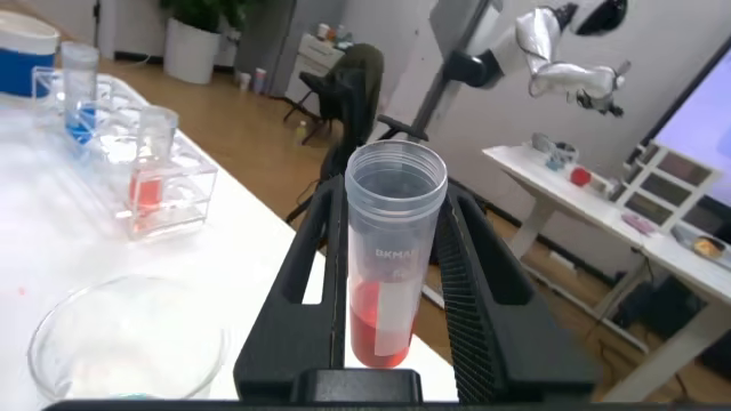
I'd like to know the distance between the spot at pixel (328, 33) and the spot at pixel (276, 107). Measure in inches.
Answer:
~30.6 in
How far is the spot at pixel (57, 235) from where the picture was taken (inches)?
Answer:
~12.9 in
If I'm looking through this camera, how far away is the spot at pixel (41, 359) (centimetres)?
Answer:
~15.7 cm
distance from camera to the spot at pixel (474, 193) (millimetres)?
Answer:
~3152 mm
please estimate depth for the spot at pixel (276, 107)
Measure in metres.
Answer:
~3.117 m
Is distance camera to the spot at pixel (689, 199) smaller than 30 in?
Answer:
no
